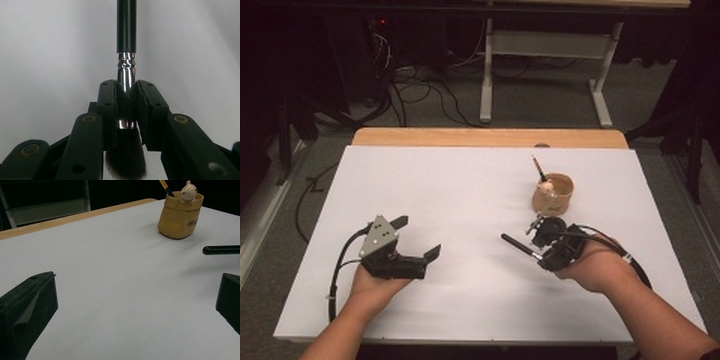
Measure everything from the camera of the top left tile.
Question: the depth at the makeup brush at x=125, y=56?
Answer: 3.3 inches.

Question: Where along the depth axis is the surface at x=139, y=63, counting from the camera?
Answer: 5.9 inches.

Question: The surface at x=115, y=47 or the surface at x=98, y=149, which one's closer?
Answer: The surface at x=98, y=149.

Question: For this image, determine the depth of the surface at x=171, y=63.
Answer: 6.0 inches.

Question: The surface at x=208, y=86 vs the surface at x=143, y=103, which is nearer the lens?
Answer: The surface at x=143, y=103.

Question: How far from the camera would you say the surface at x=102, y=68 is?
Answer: 5.8 inches.

